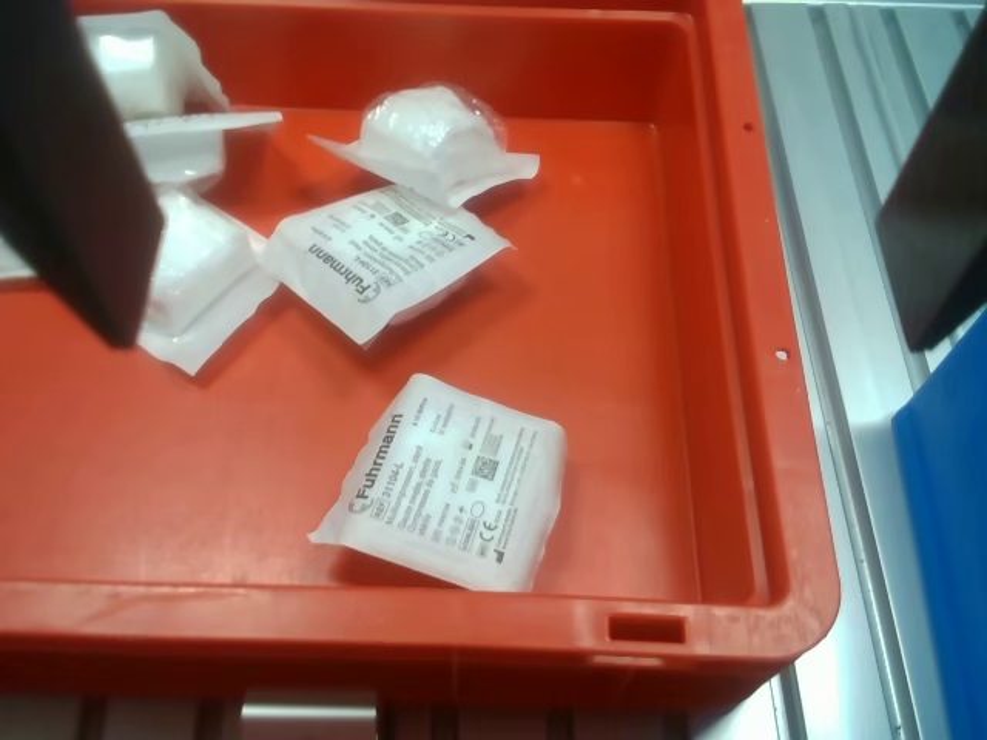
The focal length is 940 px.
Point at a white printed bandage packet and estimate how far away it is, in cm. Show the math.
Pixel: (451, 494)
Endpoints: (359, 454), (552, 524)
Size in the image = √((552 − 359)² + (524 − 454)²) = 205 px
True size ≈ 7.4 cm
Depth = focal length × true size / size in the image = 940 × 7.4 / 205 = 33.9 cm
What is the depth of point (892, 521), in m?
0.367
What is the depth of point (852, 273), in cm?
42.8
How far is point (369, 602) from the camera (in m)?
0.264
